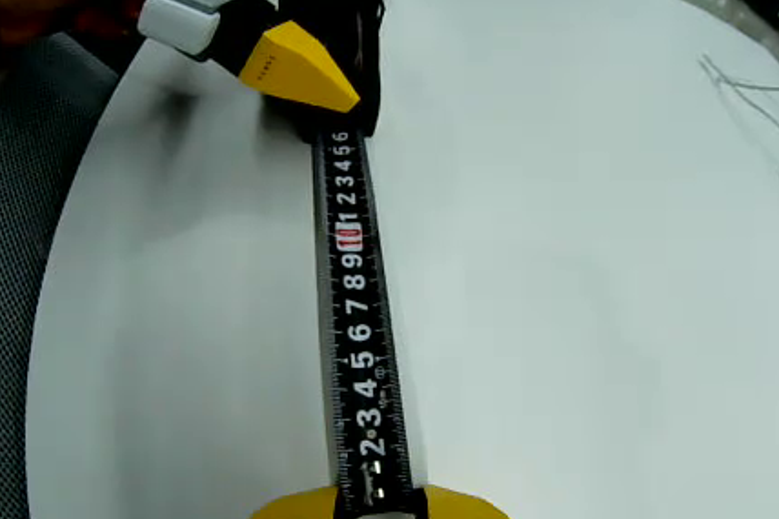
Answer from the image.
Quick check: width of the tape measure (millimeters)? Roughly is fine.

23mm

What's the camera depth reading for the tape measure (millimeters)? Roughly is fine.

115mm

